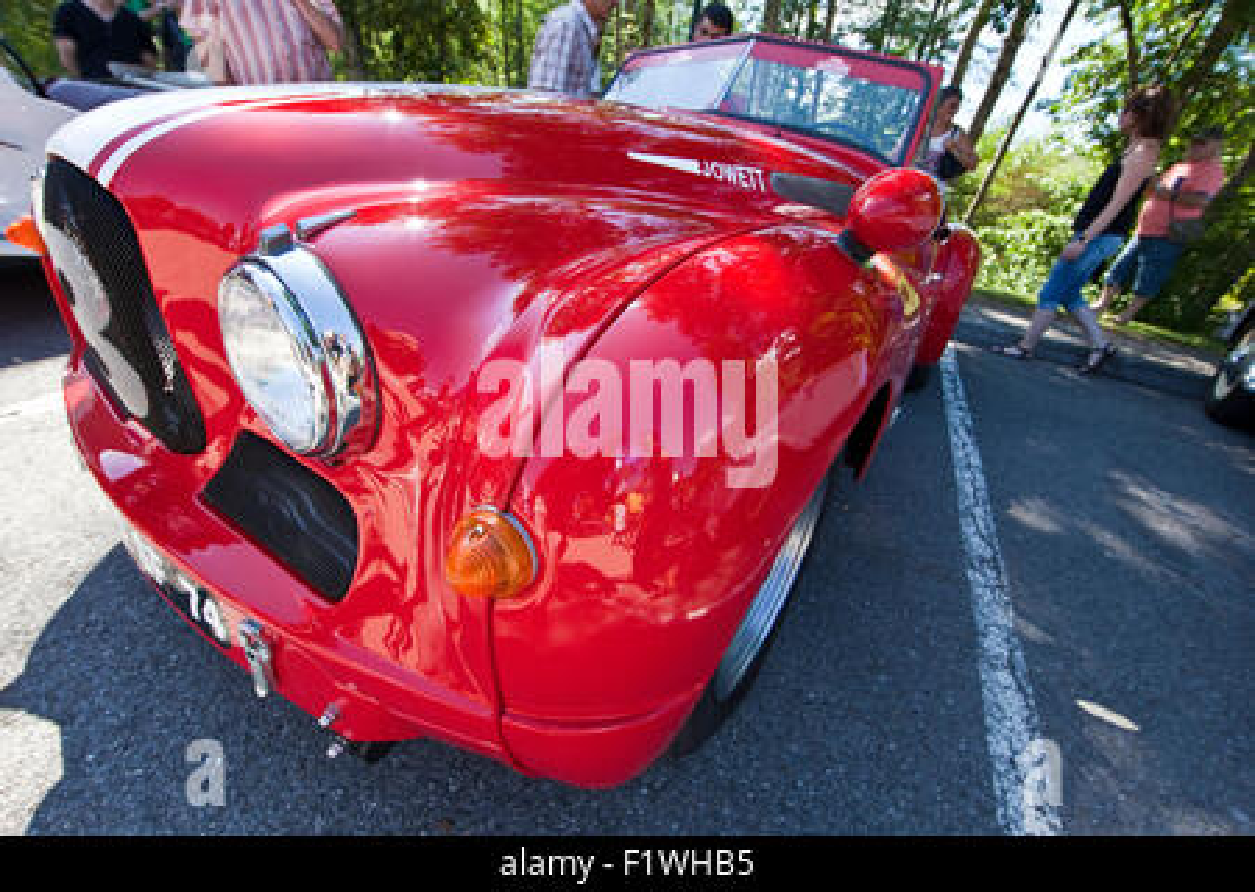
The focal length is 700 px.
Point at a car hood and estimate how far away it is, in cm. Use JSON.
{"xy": [430, 218], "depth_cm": 119.5}
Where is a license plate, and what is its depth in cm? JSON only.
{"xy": [179, 589], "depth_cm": 117.6}
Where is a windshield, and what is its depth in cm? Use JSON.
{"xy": [787, 90], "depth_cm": 246.0}
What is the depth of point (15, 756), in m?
1.271
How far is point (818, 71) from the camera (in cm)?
245.3
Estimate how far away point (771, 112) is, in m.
2.468
